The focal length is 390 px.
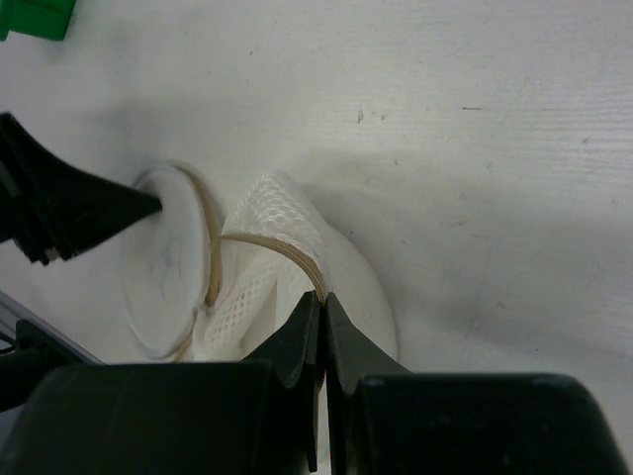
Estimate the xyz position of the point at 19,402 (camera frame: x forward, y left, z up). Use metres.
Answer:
(0.429, 0.341, -0.177)

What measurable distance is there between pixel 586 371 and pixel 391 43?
19.0 centimetres

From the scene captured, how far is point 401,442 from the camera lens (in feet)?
0.098

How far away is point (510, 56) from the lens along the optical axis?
0.180 metres

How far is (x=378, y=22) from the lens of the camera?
0.704 feet

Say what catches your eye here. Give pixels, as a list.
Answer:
- tan zip band [262,241]

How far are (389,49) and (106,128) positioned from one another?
302 mm

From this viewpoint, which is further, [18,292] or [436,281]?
[18,292]

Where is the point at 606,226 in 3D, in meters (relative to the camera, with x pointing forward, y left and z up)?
(0.165, -0.121, 0.008)

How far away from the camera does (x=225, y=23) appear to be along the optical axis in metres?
0.279

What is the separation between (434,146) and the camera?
0.667 feet

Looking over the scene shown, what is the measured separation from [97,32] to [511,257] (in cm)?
42.2

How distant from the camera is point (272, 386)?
40mm

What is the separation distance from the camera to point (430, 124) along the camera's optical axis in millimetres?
204

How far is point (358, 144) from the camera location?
228 mm

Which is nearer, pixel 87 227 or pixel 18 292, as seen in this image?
pixel 87 227

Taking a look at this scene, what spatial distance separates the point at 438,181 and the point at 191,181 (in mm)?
200

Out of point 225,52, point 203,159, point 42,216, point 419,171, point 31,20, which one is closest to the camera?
point 419,171
